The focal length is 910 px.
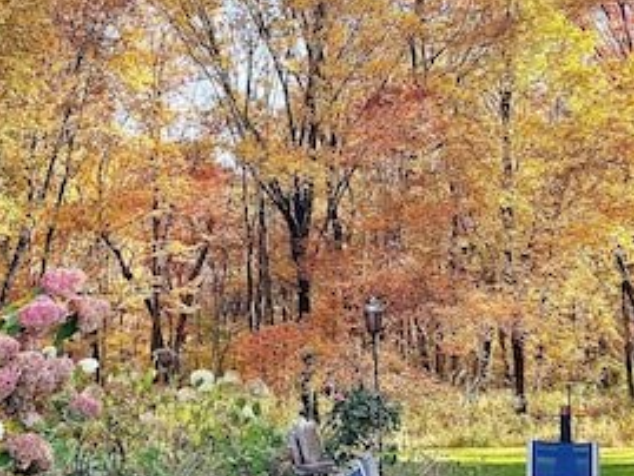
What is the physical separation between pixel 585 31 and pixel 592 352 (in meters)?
9.20

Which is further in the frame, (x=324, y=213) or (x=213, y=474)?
(x=324, y=213)

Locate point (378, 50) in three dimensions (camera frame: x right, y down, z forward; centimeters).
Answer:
(65, -206, 1011)

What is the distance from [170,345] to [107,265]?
153 inches

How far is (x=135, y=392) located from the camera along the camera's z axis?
5.81 m

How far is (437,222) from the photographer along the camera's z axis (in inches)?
420

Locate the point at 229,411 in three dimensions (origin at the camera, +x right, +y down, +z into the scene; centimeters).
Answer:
(-62, 122, 643)

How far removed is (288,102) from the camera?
10400mm

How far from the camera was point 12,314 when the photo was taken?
3349mm

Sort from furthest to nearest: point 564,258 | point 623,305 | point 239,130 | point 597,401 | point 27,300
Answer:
point 623,305, point 597,401, point 564,258, point 239,130, point 27,300

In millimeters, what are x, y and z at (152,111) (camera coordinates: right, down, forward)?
(-2277, -1735, 12352)

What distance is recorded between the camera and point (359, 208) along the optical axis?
1085 centimetres

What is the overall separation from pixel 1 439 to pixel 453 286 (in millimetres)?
8225

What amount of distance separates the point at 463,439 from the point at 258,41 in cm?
563

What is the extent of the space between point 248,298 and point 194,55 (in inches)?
336

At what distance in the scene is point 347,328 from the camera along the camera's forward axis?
9908 millimetres

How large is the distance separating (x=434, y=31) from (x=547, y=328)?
15.2 feet

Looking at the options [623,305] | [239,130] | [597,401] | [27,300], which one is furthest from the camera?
[623,305]

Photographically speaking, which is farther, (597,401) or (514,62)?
(597,401)

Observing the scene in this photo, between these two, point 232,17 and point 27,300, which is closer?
point 27,300

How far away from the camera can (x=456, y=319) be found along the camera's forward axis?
10861 millimetres

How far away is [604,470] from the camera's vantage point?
9.42 m

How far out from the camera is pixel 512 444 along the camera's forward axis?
1184 centimetres
